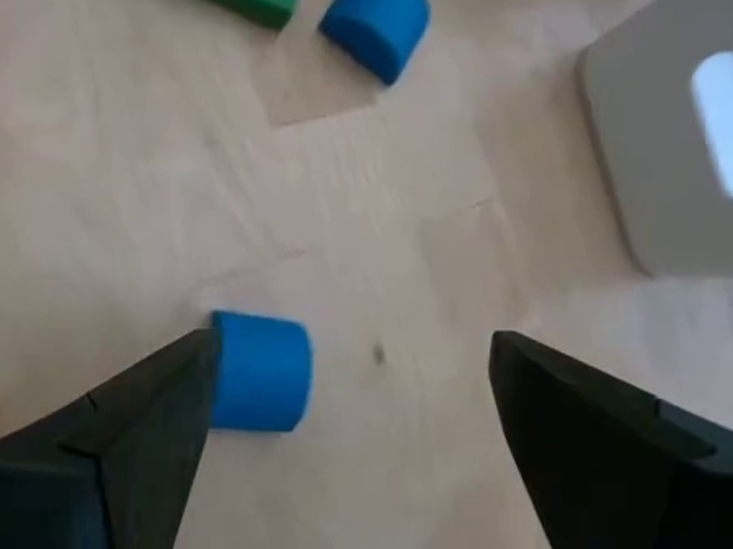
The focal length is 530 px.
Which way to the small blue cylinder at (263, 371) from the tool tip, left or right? Left!
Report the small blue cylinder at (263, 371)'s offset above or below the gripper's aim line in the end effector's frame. It's 1.2 in down.
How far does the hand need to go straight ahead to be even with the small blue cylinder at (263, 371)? Close to 1.6 in.
